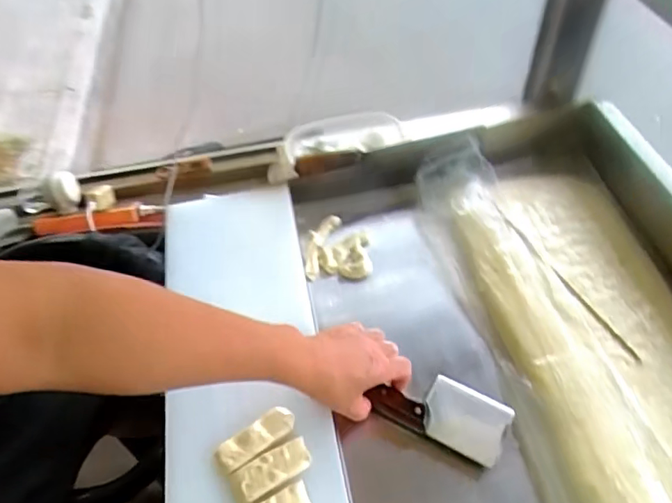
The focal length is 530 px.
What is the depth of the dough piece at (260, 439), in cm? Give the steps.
Edge pixels: (220, 463), (293, 413)
Physical span ≈ 9.4 cm
Span in the image = √((293 − 220)² + (463 − 413)²) = 88 px
Depth = focal length × physical span ÷ span in the image = 530 × 9.4 ÷ 88 = 56.6 cm
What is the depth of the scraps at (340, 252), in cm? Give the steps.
Edge pixels: (304, 260), (371, 261)
Physical span ≈ 9.5 cm
Span in the image = √((371 − 304)² + (261 − 260)²) = 67 px
Depth = focal length × physical span ÷ span in the image = 530 × 9.5 ÷ 67 = 75.1 cm
